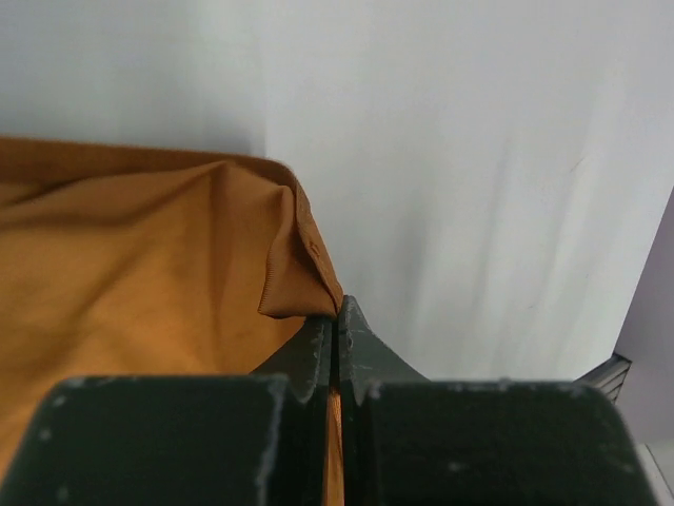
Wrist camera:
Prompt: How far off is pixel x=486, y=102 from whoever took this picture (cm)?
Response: 26.9 cm

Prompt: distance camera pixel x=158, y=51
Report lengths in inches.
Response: 6.2 in

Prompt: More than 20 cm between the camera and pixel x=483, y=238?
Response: yes

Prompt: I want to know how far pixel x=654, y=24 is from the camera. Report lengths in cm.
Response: 34.9 cm

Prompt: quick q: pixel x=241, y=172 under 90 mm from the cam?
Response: no

